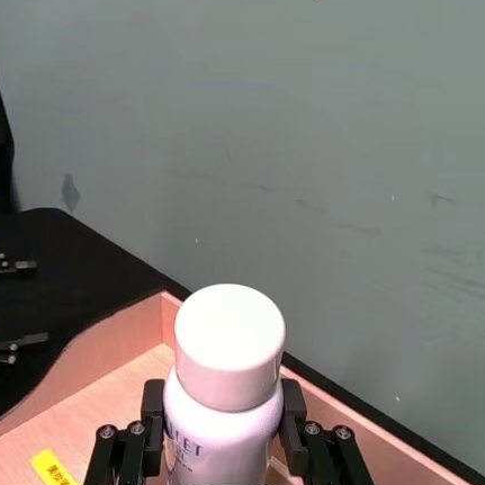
[request] How far should the jaws open to grab the white cap at x=230, y=330, in cm? Just the number.
[reply] 3.1
